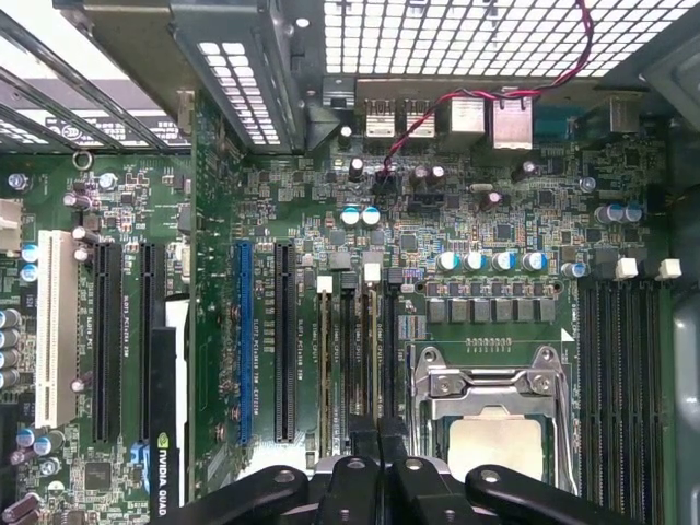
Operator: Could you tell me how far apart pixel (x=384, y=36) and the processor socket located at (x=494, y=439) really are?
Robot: In the real scene, pixel (x=384, y=36) and the processor socket located at (x=494, y=439) are separated by 0.174 meters, point to point.
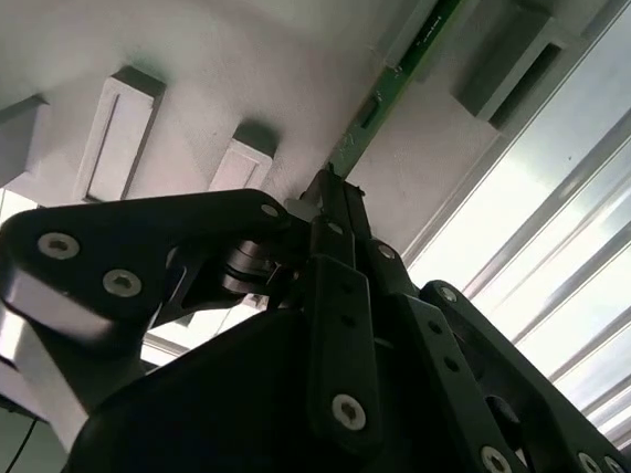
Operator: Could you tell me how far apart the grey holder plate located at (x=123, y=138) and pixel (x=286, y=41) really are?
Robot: In the real scene, the grey holder plate located at (x=123, y=138) and pixel (x=286, y=41) are separated by 0.071 meters, point to point.
